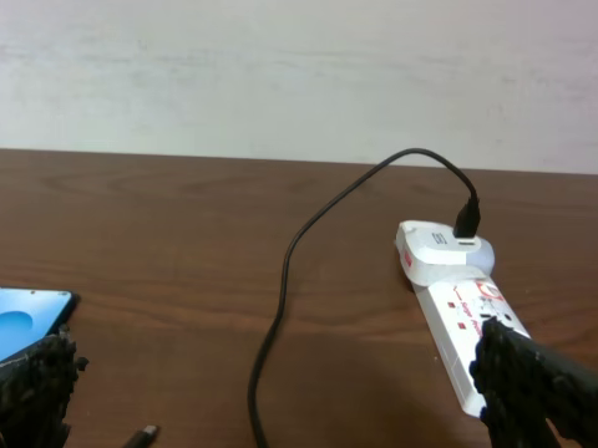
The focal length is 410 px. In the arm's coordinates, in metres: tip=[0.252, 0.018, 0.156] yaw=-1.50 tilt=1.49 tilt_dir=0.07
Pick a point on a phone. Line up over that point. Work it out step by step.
Phone: pixel (19, 315)
Spot straight below the gripper: below the picture
Gap right in the picture ≈ -0.193 m
Gap up in the picture ≈ 0.175 m
Picture right, in the arm's axes = (cos(yaw), sin(yaw)) = (cos(-1.50), sin(-1.50)) = (0.071, -0.997)
Picture up, in the arm's axes = (-sin(yaw), cos(yaw)) = (0.997, 0.071)
Move = gap right · picture right + gap up · picture up = -0.193 · (0.071, -0.997) + 0.175 · (0.997, 0.071) = (0.161, 0.205) m
New position = tip + move = (0.252, 0.018) + (0.161, 0.205) = (0.413, 0.223) m
Length of the move = √(0.161² + 0.205²) = 0.261 m
Lined up already (within 0.02 m)? 0.261 ≥ 0.02, so no
